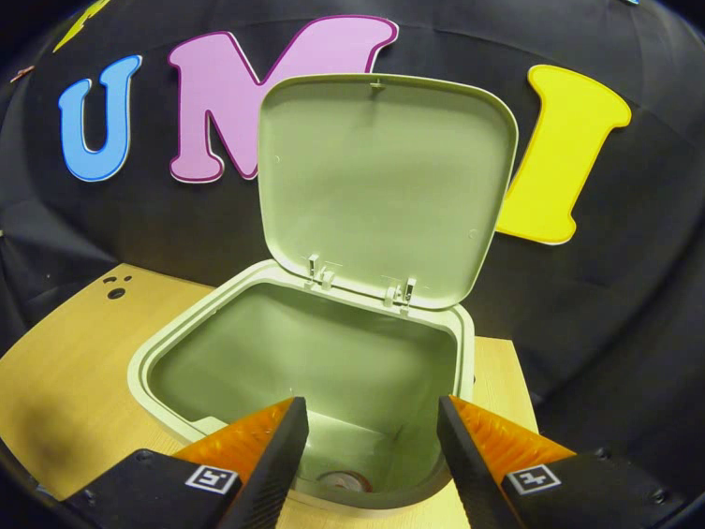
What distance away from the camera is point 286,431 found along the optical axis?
103mm

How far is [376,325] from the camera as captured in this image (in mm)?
291

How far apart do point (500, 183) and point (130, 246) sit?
2.634 ft

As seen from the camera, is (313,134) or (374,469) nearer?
(313,134)

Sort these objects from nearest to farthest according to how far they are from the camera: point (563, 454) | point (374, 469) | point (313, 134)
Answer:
1. point (563, 454)
2. point (313, 134)
3. point (374, 469)

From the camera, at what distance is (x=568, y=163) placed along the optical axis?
0.30 metres

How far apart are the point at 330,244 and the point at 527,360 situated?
0.58 meters

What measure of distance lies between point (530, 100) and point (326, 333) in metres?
0.41

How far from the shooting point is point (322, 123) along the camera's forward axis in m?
0.20

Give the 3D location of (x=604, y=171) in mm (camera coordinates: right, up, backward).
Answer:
(347, 155, -288)

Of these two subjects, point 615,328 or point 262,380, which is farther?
point 615,328

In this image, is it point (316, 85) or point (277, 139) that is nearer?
point (316, 85)

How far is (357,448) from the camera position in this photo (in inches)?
13.58

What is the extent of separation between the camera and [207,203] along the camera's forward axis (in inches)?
18.62

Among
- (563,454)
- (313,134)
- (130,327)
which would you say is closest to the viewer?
(563,454)

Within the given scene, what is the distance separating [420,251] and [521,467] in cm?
18.4

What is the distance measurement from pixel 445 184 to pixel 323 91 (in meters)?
0.12

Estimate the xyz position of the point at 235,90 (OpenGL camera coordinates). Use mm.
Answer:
(-170, 280, -333)

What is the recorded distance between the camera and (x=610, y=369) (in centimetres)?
41.1

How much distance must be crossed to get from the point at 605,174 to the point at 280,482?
49.5 cm

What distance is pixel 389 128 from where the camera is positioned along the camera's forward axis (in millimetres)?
185

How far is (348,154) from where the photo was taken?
0.682 feet

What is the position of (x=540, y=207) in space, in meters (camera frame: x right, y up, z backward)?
(0.260, 0.094, -0.354)
